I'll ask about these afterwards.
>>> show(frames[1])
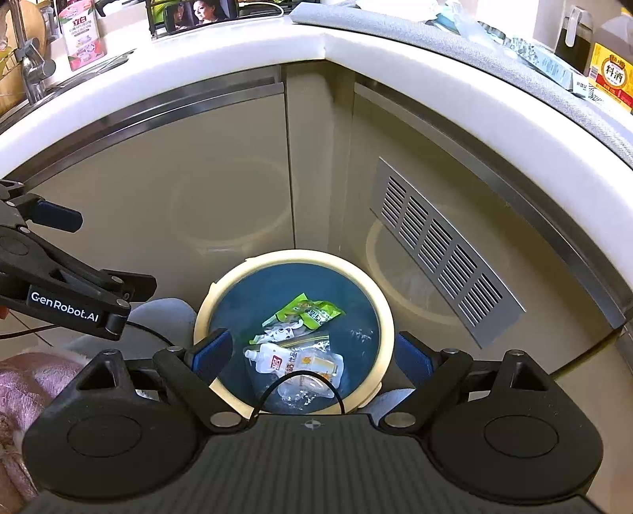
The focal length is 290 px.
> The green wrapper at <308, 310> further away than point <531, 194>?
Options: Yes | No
Yes
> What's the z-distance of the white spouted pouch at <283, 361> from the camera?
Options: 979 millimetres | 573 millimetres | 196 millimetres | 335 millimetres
573 millimetres
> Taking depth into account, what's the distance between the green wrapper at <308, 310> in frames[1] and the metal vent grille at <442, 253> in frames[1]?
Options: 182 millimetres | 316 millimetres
316 millimetres
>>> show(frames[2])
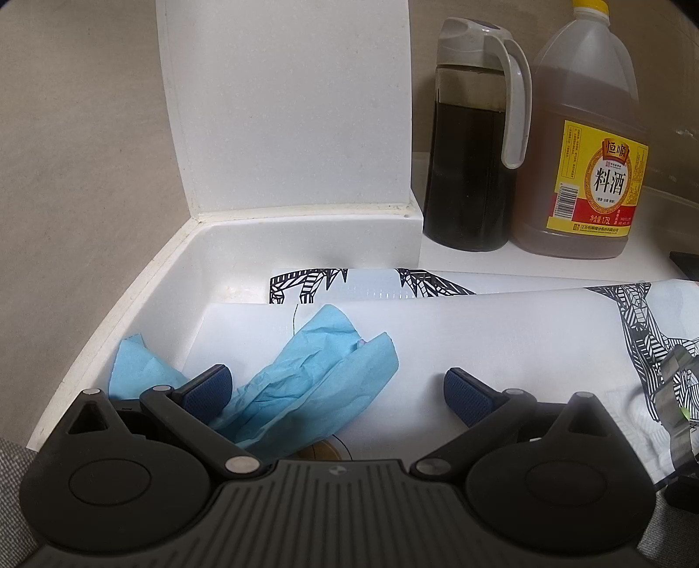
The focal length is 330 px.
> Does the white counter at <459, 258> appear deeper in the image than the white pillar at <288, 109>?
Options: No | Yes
Yes
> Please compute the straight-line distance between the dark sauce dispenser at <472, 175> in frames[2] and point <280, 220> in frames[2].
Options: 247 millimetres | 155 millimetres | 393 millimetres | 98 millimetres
155 millimetres
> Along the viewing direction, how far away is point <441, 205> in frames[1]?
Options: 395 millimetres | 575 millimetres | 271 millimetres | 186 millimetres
271 millimetres
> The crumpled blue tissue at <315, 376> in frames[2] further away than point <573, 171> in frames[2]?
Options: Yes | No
No
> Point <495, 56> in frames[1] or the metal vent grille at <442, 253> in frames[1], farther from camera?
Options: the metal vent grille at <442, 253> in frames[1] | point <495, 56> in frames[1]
the metal vent grille at <442, 253> in frames[1]
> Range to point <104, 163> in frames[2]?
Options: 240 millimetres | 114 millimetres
114 millimetres
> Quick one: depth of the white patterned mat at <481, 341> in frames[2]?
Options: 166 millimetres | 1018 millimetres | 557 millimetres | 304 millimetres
166 millimetres
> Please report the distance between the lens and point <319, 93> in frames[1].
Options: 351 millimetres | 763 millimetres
351 millimetres
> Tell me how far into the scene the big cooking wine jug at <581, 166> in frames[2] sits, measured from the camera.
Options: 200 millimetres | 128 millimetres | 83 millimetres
200 millimetres
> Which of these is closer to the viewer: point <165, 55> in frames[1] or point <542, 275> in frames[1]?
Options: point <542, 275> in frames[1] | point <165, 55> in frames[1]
point <542, 275> in frames[1]
